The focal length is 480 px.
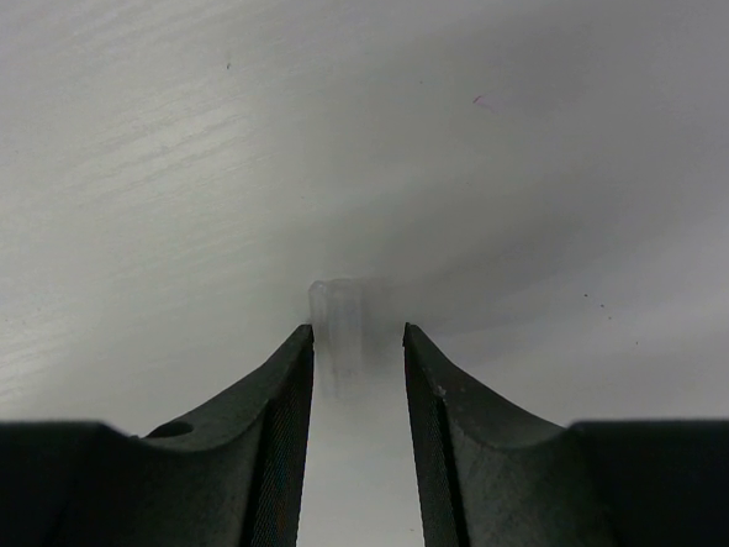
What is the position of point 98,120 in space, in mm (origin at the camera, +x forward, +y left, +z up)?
(115, 64, 37)

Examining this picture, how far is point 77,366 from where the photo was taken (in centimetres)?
15.4

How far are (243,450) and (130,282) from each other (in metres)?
0.092

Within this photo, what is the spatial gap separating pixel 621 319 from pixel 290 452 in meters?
0.115

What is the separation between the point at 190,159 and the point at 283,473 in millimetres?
78

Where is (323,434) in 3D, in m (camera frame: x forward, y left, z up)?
(0.177, 0.015, -0.059)

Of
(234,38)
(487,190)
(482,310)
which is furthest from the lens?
(482,310)

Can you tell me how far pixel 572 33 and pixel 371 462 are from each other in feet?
0.513

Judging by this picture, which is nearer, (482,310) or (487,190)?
(487,190)

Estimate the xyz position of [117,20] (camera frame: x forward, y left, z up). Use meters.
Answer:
(0.104, 0.054, 0.055)

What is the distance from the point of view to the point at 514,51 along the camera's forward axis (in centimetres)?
11.2

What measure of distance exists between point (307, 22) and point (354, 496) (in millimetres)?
175

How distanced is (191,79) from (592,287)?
12.7cm

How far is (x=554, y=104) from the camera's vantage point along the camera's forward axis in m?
0.118

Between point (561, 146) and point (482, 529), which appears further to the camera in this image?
point (561, 146)

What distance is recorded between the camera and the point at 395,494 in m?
0.199

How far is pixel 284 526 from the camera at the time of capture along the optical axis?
9.6 centimetres

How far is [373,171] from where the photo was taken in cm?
12.5

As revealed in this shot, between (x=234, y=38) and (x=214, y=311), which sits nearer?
(x=234, y=38)

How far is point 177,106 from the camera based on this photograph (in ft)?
0.374

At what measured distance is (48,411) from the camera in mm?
165

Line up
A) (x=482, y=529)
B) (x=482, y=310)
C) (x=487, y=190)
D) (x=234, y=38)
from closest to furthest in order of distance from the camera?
1. (x=482, y=529)
2. (x=234, y=38)
3. (x=487, y=190)
4. (x=482, y=310)

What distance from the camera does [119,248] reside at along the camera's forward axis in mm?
133
